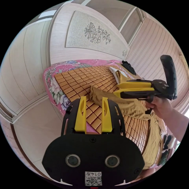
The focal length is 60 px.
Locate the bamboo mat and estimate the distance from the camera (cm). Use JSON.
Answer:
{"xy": [78, 82], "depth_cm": 24.2}

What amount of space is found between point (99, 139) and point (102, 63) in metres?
0.609

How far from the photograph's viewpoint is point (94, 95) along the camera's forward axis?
0.731 feet

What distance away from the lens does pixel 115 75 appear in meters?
0.404

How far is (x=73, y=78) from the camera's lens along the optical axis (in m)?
0.245

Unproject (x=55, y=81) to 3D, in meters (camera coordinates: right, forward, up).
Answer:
(-0.178, 0.204, 0.067)

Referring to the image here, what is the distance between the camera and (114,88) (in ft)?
1.044

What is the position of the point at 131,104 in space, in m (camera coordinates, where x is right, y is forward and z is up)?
(0.200, 0.266, -0.045)

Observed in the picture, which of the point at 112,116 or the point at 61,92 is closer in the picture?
the point at 112,116

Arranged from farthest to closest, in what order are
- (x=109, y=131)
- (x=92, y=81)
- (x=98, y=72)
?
(x=98, y=72) > (x=92, y=81) > (x=109, y=131)

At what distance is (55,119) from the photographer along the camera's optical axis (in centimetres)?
49.3

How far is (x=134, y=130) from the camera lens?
0.623 ft

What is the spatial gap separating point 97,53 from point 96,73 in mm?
338

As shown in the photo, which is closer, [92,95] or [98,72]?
[92,95]

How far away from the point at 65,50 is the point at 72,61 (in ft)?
0.324

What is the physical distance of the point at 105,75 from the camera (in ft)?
1.202

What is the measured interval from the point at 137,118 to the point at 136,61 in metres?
1.725

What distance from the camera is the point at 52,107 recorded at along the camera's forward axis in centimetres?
53.6
